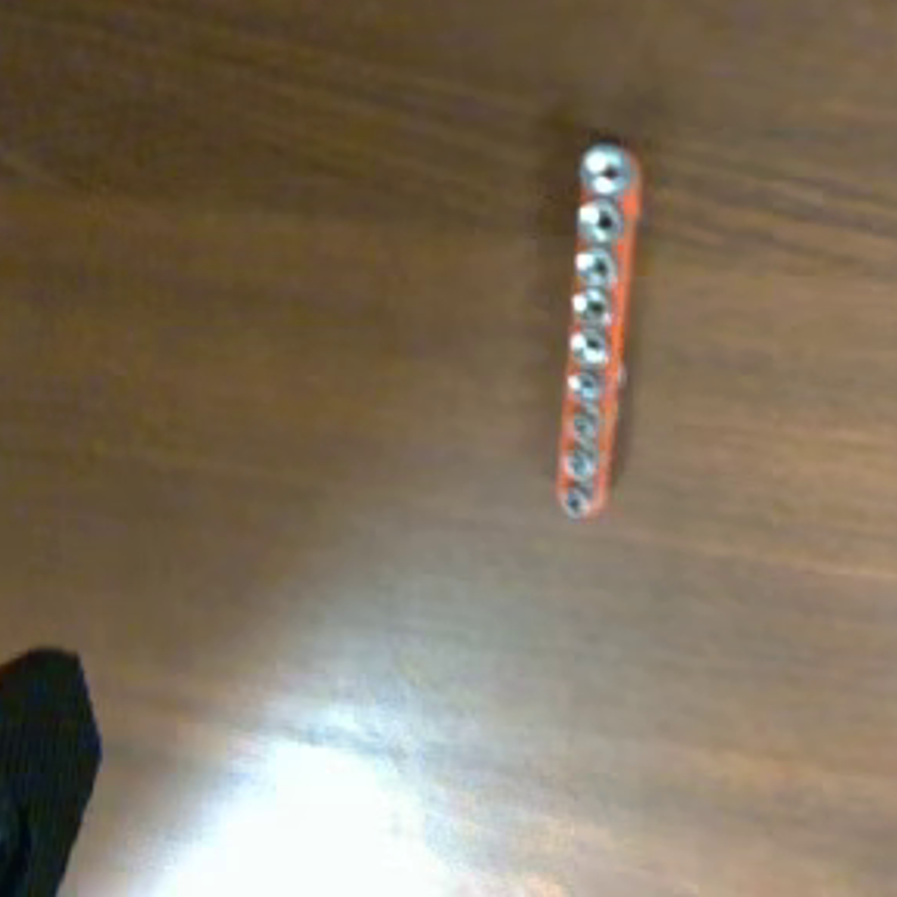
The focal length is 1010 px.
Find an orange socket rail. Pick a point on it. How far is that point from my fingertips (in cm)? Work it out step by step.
Where the fingertips would meet: at (566, 698), depth: about 9.5 cm
Orange socket rail: at (613, 172), depth: about 32.0 cm
Ahead = object depth - fingertip depth = 32.0 - 9.5 = 22.5 cm
Right of the fingertips: about 1.3 cm
Down from the fingertips: about -8.7 cm
Total distance = sqrt(ahead^2 + right^2 + down^2) = sqrt(22.5^2 + 1.3^2 + (-8.7)^2) = 24.2 cm
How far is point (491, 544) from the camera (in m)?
0.361
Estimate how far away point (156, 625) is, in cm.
39.5
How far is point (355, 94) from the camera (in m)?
0.354
